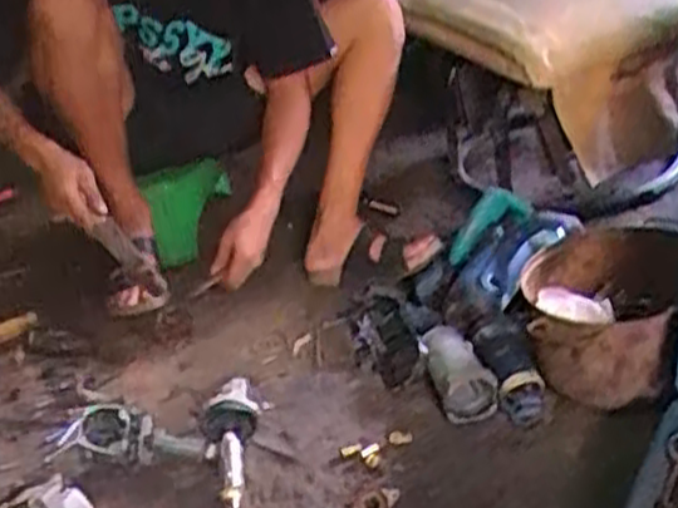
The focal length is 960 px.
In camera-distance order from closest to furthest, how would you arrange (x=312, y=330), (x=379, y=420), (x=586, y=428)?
(x=586, y=428) < (x=379, y=420) < (x=312, y=330)

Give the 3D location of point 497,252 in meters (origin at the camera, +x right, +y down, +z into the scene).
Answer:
(0.197, -0.002, 1.188)

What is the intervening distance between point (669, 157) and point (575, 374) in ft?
1.57

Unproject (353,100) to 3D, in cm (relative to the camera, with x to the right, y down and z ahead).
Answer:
(2.0, -21.2, 132.7)

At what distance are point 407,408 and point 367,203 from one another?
0.36 meters

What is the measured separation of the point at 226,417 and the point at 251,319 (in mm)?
218

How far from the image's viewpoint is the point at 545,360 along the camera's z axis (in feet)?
3.50

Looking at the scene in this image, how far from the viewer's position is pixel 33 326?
132.8 centimetres

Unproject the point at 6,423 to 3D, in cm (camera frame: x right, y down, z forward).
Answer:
(-41.5, 21.2, 119.9)

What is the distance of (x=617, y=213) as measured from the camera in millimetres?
1165

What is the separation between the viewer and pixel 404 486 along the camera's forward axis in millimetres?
1046

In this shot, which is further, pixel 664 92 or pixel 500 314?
pixel 664 92

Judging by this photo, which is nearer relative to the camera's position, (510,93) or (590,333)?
(590,333)

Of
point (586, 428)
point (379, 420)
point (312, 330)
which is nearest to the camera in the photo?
point (586, 428)

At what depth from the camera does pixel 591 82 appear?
1.36 metres

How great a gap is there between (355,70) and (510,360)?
437mm

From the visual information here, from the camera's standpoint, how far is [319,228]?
1.45 meters

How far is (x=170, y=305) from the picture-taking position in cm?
130.7

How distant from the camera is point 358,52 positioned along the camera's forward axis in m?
1.23

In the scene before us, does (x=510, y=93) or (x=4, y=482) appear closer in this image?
(x=4, y=482)

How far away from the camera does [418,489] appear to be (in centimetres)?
102.1

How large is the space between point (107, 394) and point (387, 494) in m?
0.42

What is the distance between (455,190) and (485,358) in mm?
386
